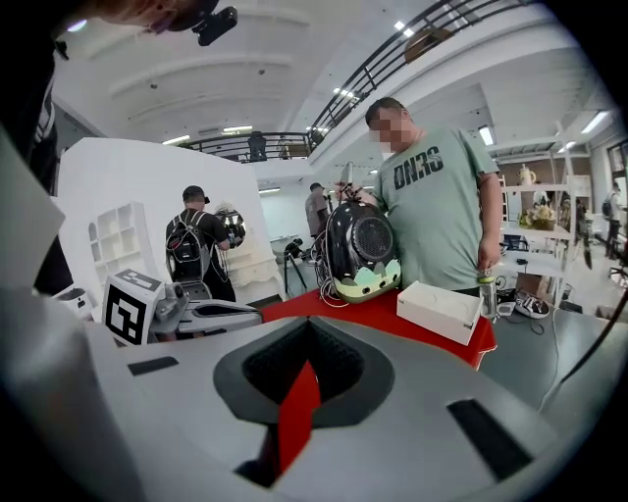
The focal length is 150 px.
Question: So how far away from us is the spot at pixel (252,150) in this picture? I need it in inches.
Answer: 130.1

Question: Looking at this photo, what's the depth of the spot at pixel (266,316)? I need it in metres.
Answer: 0.605

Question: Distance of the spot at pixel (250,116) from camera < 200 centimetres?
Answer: no

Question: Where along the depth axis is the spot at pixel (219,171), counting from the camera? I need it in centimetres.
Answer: 169.0

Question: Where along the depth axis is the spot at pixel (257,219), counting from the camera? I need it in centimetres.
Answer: 200.1

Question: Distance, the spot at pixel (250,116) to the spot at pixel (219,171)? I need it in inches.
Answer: 180.9

